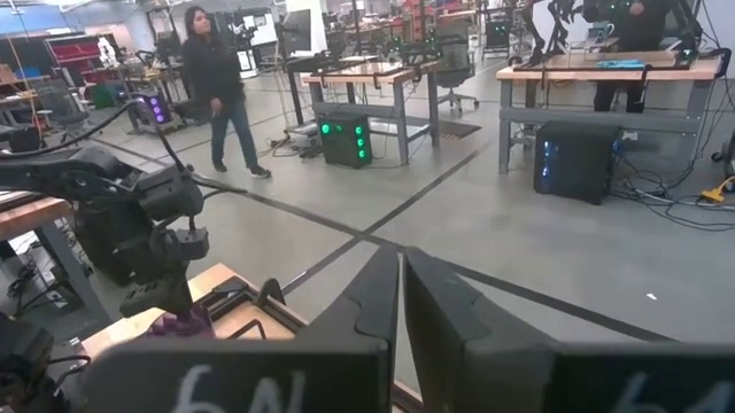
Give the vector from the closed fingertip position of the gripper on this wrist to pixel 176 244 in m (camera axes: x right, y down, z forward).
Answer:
(-0.280, 0.039, 0.423)

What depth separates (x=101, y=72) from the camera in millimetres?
4572

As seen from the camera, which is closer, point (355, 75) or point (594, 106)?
point (594, 106)

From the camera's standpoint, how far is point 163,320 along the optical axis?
0.57m

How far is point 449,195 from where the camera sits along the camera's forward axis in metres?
2.93

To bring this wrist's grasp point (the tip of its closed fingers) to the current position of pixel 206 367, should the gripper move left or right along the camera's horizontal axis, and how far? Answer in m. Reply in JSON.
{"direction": "left", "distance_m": 0.025}

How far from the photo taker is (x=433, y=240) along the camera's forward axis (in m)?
2.43

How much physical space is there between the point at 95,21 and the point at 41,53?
2.285ft

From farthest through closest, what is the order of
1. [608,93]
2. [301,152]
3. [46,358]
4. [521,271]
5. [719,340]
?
[301,152] → [608,93] → [521,271] → [719,340] → [46,358]

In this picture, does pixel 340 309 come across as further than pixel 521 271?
No

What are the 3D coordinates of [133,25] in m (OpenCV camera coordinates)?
(-2.932, -2.266, 4.710)

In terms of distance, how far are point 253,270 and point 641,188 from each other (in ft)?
8.85

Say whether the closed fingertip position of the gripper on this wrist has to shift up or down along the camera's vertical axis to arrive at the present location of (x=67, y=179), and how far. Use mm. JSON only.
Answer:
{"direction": "up", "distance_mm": 50}

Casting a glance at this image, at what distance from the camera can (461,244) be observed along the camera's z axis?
91.96 inches

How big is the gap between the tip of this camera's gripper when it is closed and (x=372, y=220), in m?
2.63

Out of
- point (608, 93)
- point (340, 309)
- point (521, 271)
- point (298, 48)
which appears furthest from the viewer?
point (298, 48)

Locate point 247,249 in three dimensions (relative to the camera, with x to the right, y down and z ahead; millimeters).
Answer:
(-818, 312, 2604)

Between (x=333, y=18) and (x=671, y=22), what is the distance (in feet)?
9.74

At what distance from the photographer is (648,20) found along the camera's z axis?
2.76 metres

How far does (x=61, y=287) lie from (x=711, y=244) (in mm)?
3609

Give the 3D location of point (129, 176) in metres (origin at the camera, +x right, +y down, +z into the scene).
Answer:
(-0.326, -0.039, 0.514)

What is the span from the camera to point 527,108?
2868 mm

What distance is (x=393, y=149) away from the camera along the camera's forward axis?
396.5cm

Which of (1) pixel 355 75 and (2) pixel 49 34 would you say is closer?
(1) pixel 355 75

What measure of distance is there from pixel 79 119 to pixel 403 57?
3717 millimetres

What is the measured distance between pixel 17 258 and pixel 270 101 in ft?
13.07

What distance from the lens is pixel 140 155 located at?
4.58 meters
